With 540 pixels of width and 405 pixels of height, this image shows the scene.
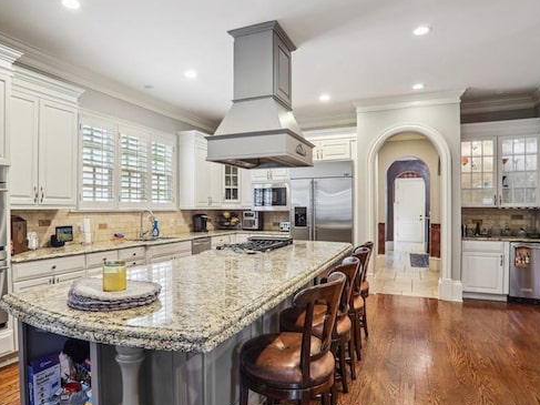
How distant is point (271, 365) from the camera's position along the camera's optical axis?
1603 mm

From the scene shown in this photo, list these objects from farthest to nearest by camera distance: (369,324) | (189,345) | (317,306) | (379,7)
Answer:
(369,324), (379,7), (317,306), (189,345)

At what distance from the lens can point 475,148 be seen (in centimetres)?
540

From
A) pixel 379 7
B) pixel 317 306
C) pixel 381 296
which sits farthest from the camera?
pixel 381 296

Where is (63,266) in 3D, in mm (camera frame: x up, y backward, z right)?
(-576, -3043, -1849)

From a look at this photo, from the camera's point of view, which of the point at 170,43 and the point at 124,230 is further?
the point at 124,230

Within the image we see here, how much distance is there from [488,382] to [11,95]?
4.39 meters

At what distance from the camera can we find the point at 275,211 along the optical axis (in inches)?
251

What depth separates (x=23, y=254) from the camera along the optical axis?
2957 millimetres

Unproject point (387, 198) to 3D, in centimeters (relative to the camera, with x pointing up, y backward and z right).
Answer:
(12, -1071, 339)

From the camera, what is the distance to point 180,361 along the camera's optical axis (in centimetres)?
137

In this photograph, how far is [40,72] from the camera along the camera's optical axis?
353 cm

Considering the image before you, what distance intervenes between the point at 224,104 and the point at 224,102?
113 mm

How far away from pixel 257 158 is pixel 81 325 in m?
2.05

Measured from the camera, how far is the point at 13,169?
116 inches

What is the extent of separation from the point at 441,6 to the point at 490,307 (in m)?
3.68

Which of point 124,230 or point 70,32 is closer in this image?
point 70,32

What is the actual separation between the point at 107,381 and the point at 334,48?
133 inches

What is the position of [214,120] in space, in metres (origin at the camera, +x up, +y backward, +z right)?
(1.48, -6.45, -1.02)

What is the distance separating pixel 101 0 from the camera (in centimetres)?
261

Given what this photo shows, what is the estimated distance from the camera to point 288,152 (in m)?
2.82

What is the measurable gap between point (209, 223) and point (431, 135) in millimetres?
3744
